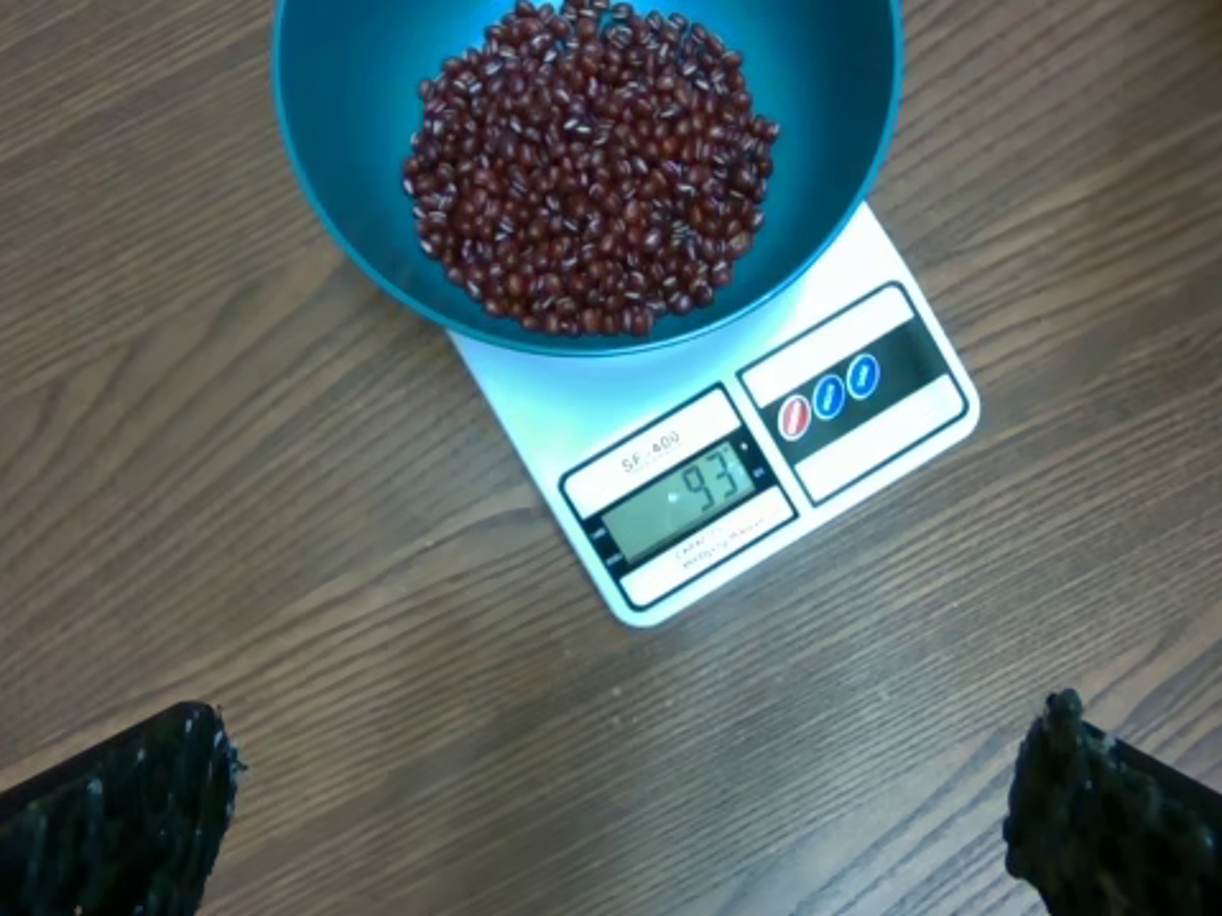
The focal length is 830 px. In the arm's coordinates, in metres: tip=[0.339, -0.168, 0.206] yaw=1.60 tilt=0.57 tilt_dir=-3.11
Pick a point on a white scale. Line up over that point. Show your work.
White scale: pixel (710, 442)
Going straight down, the gripper lands at: (633, 621)
Gap right in the picture ≈ 0.027 m
Gap up in the picture ≈ 0.062 m
Picture right, in the arm's axes = (cos(yaw), sin(yaw)) = (cos(1.60), sin(1.60)) = (-0.029, 1.000)
Picture up, in the arm's axes = (-sin(yaw), cos(yaw)) = (-1.000, -0.029)
Move = gap right × picture right + gap up × picture up = 0.027 × (-0.029, 1.000) + 0.062 × (-1.000, -0.029) = (-0.063, 0.025) m
Goal = tip + move = (0.339, -0.168) + (-0.063, 0.025) = (0.276, -0.143) m
Distance to move = √((-0.063)² + 0.025²) = 0.068 m
Lined up before the move (within 0.02 m)? 0.068 ≥ 0.02, so no
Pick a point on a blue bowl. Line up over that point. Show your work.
Blue bowl: pixel (363, 47)
Going straight down, the gripper lands at: (633, 621)
Gap right in the picture ≈ -0.083 m
Gap up in the picture ≈ 0.174 m
Picture right, in the arm's axes = (cos(yaw), sin(yaw)) = (cos(1.60), sin(1.60)) = (-0.029, 1.000)
Picture up, in the arm's axes = (-sin(yaw), cos(yaw)) = (-1.000, -0.029)
Move = gap right × picture right + gap up × picture up = -0.083 × (-0.029, 1.000) + 0.174 × (-1.000, -0.029) = (-0.172, -0.088) m
Goal = tip + move = (0.339, -0.168) + (-0.172, -0.088) = (0.167, -0.256) m
Distance to move = √((-0.172)² + (-0.088)²) = 0.193 m
Lined up before the move (within 0.02 m)? 0.193 ≥ 0.02, so no
